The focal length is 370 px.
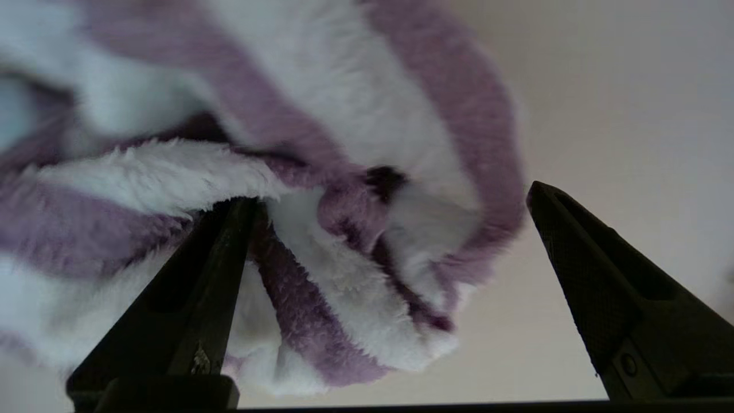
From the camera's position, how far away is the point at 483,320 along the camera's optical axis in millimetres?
199

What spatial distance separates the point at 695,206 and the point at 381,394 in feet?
0.640

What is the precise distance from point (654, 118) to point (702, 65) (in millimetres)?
28

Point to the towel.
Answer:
(344, 115)

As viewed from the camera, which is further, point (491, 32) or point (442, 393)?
point (442, 393)

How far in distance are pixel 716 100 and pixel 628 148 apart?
0.145 feet

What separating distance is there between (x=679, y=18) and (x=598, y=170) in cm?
6.9

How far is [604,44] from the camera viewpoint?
6.12 inches

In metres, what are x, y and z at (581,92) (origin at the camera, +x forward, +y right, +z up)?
(0.163, 0.095, 0.052)

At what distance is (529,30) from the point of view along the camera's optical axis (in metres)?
0.153

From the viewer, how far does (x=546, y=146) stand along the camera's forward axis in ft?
0.559

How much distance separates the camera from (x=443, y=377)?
0.685ft

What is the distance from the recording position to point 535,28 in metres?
0.153

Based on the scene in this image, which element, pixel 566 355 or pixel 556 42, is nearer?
pixel 556 42

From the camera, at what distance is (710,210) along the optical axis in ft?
0.633

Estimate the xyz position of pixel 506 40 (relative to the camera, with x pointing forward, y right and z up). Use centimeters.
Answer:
(15.4, 5.8, 7.1)

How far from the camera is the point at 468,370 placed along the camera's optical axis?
0.209 m
